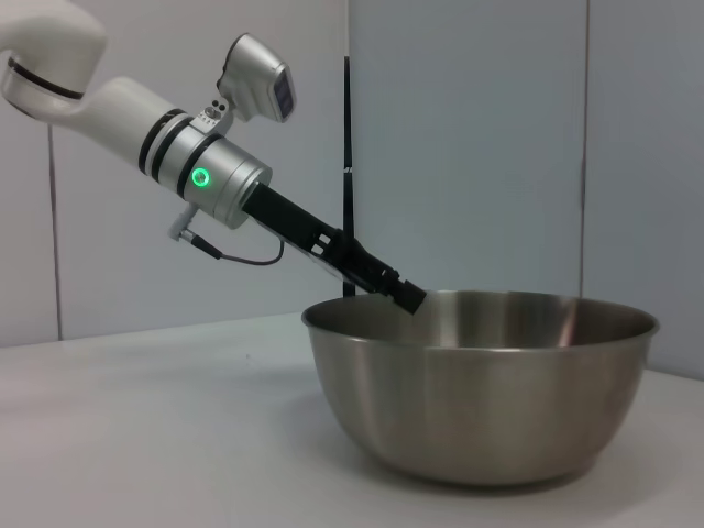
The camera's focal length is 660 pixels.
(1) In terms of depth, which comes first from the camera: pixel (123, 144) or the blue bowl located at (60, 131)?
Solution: There isn't a blue bowl in this view.
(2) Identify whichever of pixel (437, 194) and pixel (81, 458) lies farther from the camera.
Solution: Pixel (437, 194).
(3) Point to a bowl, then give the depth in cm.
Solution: (484, 385), 34.1cm
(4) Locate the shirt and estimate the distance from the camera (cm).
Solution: I don't see any shirt in this image.
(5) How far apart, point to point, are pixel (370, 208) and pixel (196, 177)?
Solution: Approximately 48.1cm.
